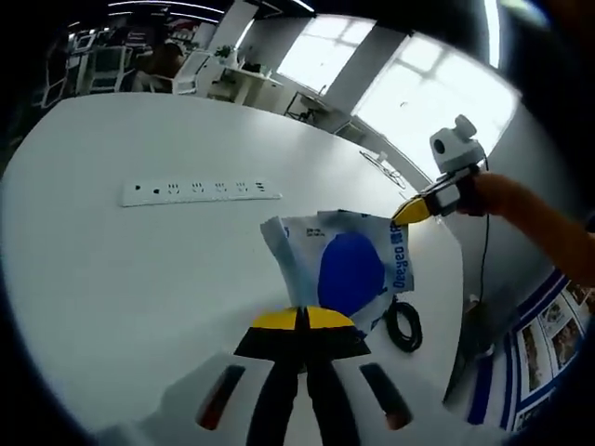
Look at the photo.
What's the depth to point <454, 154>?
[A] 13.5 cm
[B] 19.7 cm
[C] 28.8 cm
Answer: [B]
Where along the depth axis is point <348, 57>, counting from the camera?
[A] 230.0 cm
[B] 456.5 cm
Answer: [A]
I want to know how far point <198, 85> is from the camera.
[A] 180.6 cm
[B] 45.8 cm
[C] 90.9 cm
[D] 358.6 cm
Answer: [A]
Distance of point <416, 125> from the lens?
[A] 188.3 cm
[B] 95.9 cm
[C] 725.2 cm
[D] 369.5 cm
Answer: [A]
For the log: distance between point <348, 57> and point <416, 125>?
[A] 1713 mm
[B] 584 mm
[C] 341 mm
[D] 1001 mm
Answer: [A]
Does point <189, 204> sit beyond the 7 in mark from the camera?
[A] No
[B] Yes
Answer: [B]
